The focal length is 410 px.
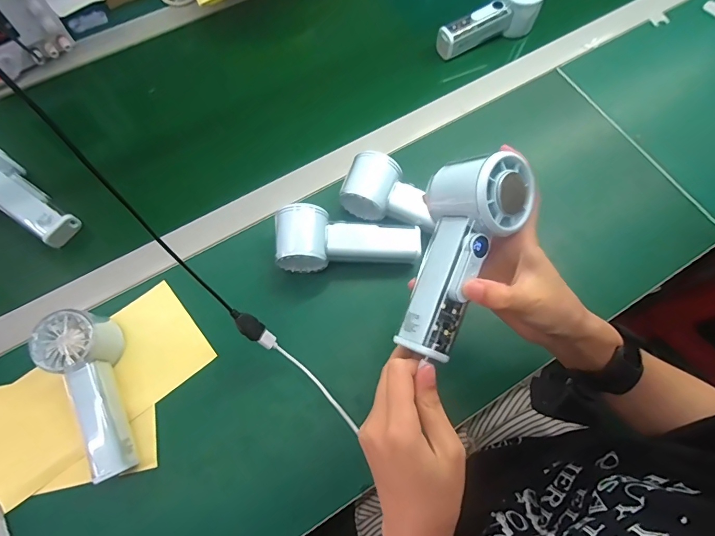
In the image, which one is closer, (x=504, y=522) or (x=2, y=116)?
(x=504, y=522)

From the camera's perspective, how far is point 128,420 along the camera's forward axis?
382 mm

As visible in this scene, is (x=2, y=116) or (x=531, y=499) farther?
(x=2, y=116)

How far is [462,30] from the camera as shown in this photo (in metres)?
0.552

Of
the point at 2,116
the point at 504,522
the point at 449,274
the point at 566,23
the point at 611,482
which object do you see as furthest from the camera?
the point at 566,23

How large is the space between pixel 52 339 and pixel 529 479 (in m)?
0.484

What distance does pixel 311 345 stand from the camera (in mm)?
413

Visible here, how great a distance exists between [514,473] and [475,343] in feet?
0.490

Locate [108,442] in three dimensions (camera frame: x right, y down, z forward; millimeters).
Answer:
(-217, 153, 351)

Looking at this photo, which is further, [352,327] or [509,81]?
[509,81]

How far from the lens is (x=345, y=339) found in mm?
419

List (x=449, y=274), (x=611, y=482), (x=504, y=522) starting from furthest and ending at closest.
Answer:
(x=504, y=522) → (x=611, y=482) → (x=449, y=274)

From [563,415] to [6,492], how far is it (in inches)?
19.44

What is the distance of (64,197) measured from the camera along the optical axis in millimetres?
657

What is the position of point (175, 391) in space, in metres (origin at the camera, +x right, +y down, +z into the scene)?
(-0.180, 0.123, 0.399)

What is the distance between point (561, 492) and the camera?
37.9 centimetres

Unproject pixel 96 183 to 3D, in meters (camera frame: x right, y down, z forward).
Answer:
(-0.442, -0.144, 0.680)

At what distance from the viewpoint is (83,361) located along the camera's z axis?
0.358 meters

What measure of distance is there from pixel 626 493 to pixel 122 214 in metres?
0.782

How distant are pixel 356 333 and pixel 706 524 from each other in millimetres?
285

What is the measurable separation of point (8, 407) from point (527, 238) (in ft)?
1.617

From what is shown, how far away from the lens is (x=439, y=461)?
9.90 inches

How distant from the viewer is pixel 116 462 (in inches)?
13.70
